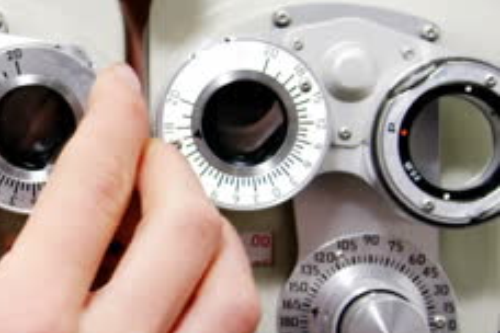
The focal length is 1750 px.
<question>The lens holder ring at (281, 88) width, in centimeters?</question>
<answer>5.2 centimeters.</answer>
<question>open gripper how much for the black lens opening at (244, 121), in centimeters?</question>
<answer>2.7 centimeters.</answer>
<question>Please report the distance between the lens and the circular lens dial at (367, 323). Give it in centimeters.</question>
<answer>52.9 centimeters.</answer>
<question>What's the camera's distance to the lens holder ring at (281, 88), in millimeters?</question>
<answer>528 millimeters.</answer>
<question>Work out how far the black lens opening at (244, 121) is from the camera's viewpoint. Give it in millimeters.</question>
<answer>545 millimeters.</answer>
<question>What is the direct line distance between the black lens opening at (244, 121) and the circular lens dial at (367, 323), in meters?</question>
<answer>0.074 meters.</answer>
